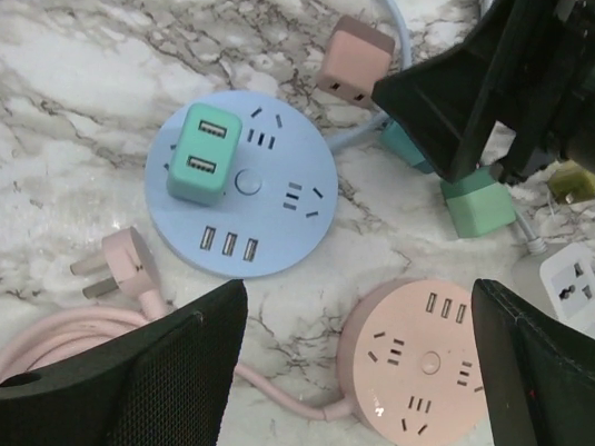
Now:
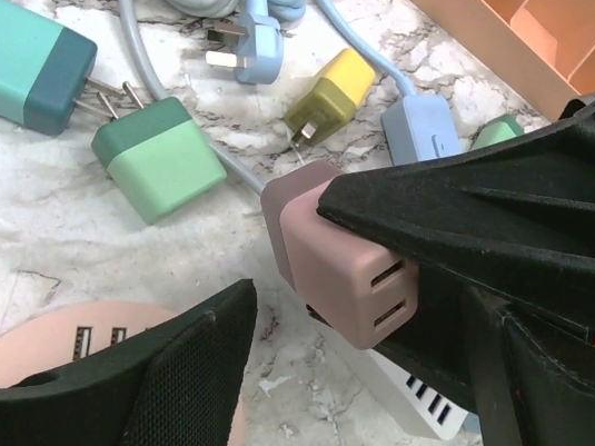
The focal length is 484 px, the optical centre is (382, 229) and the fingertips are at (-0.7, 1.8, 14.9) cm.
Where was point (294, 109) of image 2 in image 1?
[558, 179]
